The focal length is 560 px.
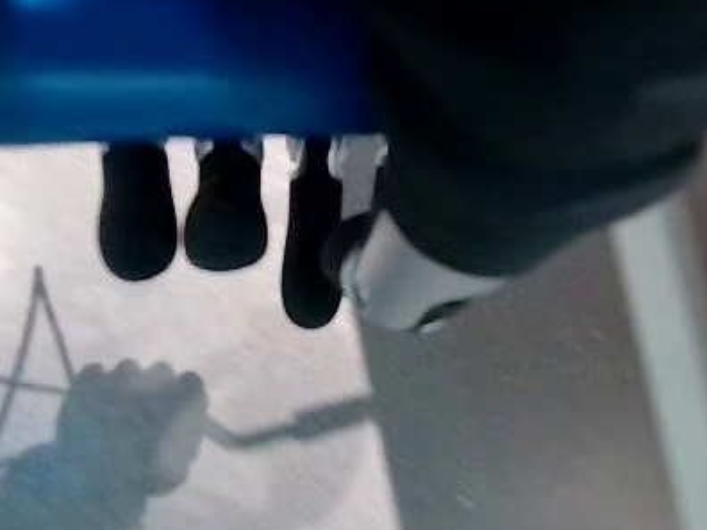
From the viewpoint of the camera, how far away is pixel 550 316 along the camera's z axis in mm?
566

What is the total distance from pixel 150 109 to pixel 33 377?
31.0 cm

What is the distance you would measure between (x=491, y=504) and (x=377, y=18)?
47.4 centimetres

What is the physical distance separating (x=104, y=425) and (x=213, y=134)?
1.012 ft

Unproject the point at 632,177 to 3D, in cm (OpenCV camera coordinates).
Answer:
(3.2, -1.0, 7.0)

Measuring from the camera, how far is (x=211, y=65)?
73 mm

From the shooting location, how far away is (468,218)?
77 millimetres

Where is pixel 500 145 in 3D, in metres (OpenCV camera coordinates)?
(0.016, -0.013, 0.067)

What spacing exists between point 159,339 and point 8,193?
13.3 cm

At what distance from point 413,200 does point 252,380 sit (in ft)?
1.093

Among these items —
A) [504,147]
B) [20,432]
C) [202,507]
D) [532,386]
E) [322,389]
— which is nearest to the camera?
[504,147]

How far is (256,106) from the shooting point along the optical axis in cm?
7.7

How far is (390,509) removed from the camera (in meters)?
0.415

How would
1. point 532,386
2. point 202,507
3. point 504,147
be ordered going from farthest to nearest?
point 532,386
point 202,507
point 504,147

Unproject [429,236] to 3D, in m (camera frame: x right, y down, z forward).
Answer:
(0.011, -0.004, 0.084)

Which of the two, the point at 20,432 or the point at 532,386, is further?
the point at 532,386

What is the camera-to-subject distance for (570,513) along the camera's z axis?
20.01 inches

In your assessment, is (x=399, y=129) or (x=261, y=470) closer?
(x=399, y=129)

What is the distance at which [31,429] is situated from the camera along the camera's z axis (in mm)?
309

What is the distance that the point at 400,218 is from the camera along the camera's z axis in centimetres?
8.4

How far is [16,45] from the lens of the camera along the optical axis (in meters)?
0.067

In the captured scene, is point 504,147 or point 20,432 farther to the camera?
point 20,432

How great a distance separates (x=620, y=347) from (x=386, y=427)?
30.7 centimetres
